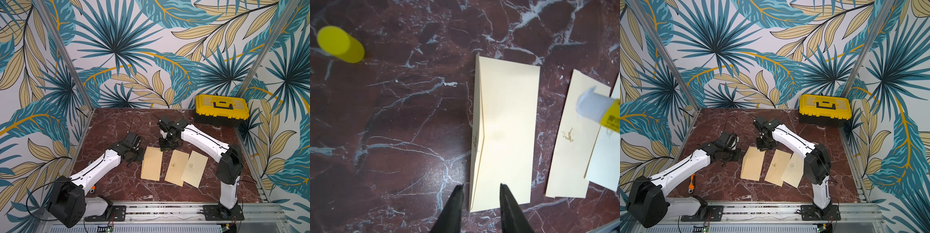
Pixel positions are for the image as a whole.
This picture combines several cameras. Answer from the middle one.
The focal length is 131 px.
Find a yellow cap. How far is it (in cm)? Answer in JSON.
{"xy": [341, 45], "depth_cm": 12.5}
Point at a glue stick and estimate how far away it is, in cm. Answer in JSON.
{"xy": [617, 113], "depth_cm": 10.6}
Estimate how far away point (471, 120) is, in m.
0.191
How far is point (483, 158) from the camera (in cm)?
20.0
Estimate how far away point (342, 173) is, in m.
0.152
